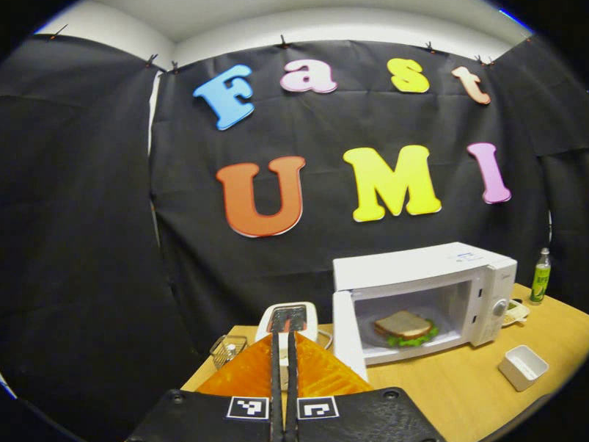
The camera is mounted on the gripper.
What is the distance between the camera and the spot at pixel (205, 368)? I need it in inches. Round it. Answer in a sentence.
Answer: Seen from the camera, the spot at pixel (205, 368) lies at a depth of 17 inches.
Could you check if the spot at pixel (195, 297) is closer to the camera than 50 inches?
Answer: Yep.
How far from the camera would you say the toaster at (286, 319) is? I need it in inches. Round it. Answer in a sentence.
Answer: The toaster at (286, 319) appears at a camera distance of 17 inches.
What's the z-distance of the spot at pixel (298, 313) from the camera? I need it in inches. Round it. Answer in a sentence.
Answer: Seen from the camera, the spot at pixel (298, 313) lies at a depth of 18 inches.
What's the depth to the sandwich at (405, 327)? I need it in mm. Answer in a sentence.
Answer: The range from the camera to the sandwich at (405, 327) is 430 millimetres.
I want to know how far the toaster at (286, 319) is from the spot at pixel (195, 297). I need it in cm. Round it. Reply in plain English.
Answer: Straight-line distance, the toaster at (286, 319) to the spot at pixel (195, 297): 48 centimetres.
